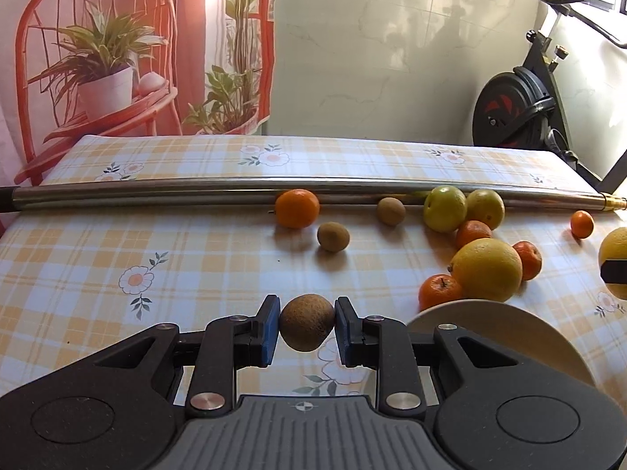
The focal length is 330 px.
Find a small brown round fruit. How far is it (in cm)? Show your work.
Location: (307, 318)
Endpoints: (288, 345), (323, 298)
Span in the image = √((323 − 288)² + (345 − 298)²) = 59 px
Physical span ≈ 2.6 cm
Distance from the camera = focal length × physical span ÷ span in the image = 330 × 2.6 ÷ 59 = 14.5 cm
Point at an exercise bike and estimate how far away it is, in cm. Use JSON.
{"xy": [519, 108], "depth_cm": 103.7}
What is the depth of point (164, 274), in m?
0.255
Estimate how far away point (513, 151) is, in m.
0.525
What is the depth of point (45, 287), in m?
0.224
